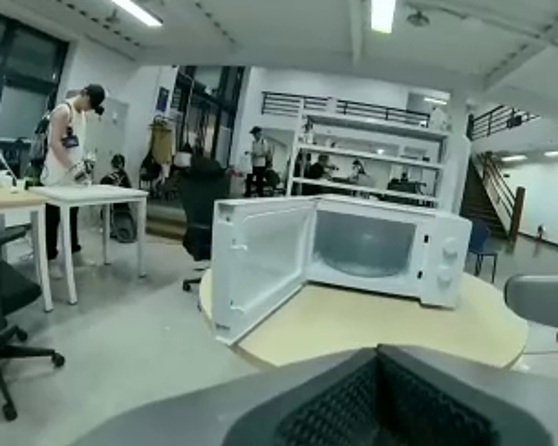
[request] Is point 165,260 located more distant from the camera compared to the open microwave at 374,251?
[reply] Yep.
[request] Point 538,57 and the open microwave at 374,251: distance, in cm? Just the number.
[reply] 308.7
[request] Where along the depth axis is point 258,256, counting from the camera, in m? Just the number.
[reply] 0.540
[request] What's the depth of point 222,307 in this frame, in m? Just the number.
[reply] 0.472
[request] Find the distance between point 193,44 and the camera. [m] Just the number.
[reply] 3.840
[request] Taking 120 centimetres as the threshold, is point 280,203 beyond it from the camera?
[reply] Nope.
